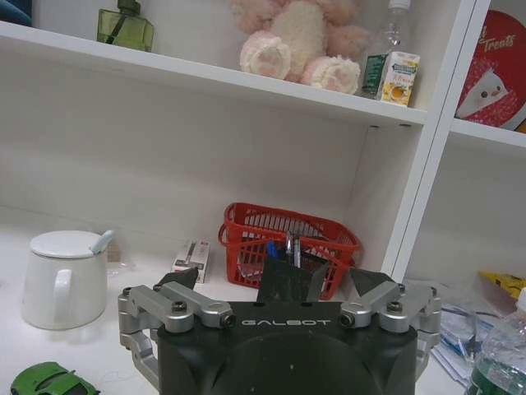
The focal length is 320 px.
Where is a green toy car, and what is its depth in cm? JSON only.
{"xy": [43, 378], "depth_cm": 27.8}
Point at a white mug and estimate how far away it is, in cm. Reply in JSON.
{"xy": [66, 277], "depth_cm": 34.0}
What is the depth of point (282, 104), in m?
0.555
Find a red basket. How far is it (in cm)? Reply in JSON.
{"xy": [243, 259], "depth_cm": 53.9}
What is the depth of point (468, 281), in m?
0.724
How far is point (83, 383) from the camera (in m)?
0.277
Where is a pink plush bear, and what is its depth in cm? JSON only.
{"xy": [304, 41], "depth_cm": 50.3}
